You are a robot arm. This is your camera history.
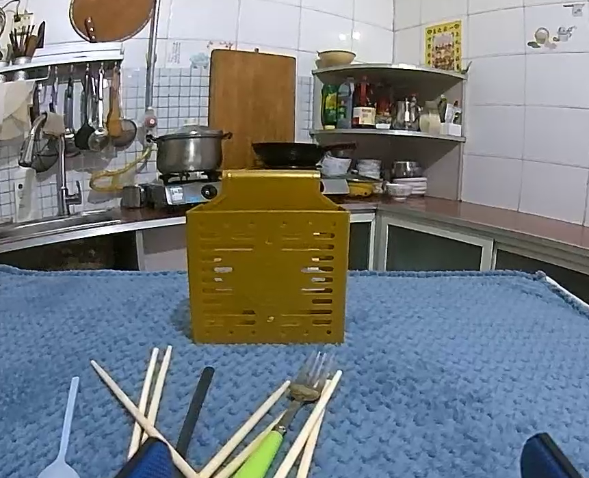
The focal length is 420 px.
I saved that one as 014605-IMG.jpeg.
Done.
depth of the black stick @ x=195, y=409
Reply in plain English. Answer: Seen from the camera, the black stick @ x=195, y=409 lies at a depth of 290 mm.
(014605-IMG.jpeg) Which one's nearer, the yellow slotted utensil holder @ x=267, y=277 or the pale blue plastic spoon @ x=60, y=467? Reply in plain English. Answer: Between the yellow slotted utensil holder @ x=267, y=277 and the pale blue plastic spoon @ x=60, y=467, the one that comes first in depth is the pale blue plastic spoon.
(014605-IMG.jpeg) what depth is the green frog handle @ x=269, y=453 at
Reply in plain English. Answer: The camera is separated from the green frog handle @ x=269, y=453 by 229 mm.
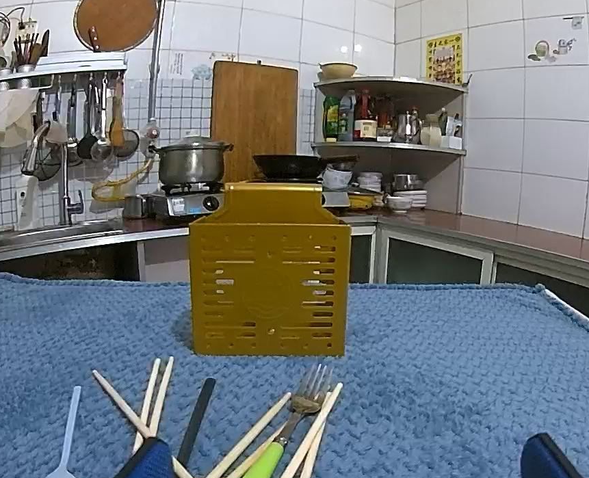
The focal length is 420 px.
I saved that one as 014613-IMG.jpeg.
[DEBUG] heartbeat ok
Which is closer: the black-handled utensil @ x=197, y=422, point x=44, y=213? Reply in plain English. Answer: Between the black-handled utensil @ x=197, y=422 and point x=44, y=213, the lens is nearest to the black-handled utensil @ x=197, y=422.
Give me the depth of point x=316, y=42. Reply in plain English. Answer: Point x=316, y=42 lies at roughly 2057 mm from the camera.
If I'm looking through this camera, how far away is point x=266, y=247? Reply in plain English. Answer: Along the camera's viewing axis, point x=266, y=247 is 389 mm out.
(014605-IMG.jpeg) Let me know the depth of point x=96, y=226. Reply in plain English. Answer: From the lens, point x=96, y=226 is about 1150 mm away.
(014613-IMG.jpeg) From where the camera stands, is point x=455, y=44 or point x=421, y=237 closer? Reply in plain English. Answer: For point x=455, y=44 versus point x=421, y=237, closer to the camera is point x=421, y=237.
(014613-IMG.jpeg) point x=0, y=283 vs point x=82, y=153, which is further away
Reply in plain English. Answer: Between point x=0, y=283 and point x=82, y=153, the one lying at greater depth is point x=82, y=153.
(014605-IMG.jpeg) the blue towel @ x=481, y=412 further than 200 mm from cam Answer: Yep
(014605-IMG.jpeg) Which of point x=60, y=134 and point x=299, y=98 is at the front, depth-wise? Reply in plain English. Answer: Between point x=60, y=134 and point x=299, y=98, the lens is nearest to point x=60, y=134.
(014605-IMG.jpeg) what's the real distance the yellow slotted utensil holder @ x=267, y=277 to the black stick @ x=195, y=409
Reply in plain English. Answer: Measured point to point, the yellow slotted utensil holder @ x=267, y=277 and the black stick @ x=195, y=409 are 145 mm apart.
